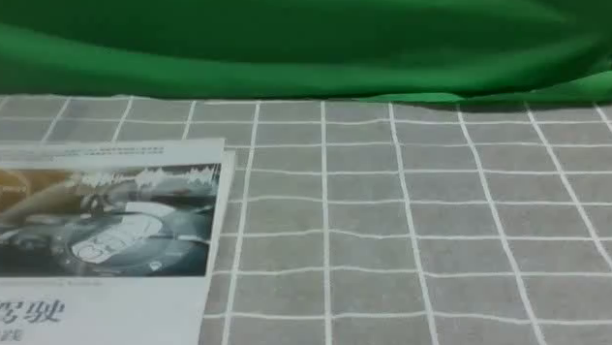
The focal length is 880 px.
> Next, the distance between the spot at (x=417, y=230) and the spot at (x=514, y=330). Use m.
0.097 m
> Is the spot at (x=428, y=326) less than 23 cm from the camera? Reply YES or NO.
NO.
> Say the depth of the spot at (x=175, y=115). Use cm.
About 63.0 cm from the camera.
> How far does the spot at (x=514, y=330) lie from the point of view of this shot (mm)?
421 mm.
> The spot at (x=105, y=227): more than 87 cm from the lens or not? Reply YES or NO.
NO.
